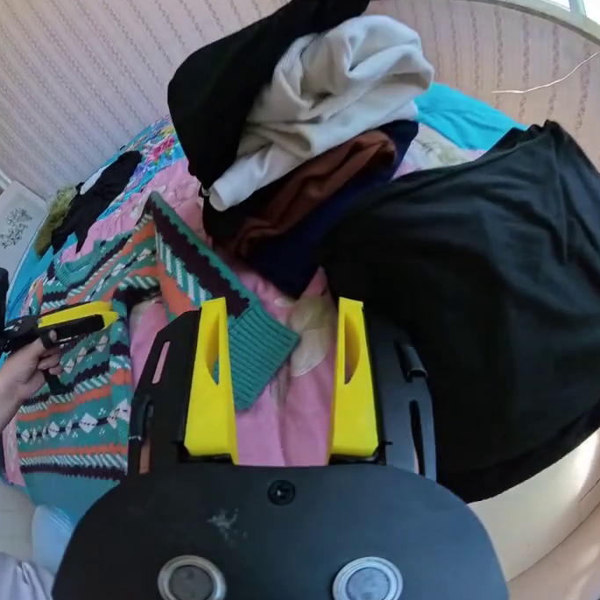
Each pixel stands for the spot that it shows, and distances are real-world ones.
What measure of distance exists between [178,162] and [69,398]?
2.433 ft

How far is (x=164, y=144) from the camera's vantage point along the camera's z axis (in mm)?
858

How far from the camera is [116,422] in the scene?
0.960 ft

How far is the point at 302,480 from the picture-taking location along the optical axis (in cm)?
4.6

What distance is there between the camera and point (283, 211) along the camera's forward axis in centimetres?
30.4

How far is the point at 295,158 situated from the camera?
262 mm

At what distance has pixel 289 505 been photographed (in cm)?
4.1

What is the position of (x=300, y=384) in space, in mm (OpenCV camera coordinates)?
(2, 96, 268)

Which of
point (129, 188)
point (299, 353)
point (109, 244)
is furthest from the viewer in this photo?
point (129, 188)

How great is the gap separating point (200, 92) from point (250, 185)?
0.131m

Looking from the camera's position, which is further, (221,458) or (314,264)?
(314,264)

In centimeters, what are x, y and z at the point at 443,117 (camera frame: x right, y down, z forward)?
(35.6, -43.6, 44.2)

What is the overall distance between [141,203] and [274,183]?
53.1 centimetres

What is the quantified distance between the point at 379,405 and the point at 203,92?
32.3 cm

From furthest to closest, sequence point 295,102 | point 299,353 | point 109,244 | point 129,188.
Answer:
point 129,188 → point 109,244 → point 299,353 → point 295,102

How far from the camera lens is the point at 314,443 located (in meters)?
0.241

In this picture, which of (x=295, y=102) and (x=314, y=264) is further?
(x=314, y=264)

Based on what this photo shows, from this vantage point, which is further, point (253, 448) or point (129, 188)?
point (129, 188)

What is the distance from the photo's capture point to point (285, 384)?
273 millimetres

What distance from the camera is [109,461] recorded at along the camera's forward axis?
0.265 m

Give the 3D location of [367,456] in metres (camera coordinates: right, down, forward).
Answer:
(0.019, 0.043, 0.058)

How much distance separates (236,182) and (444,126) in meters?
0.515
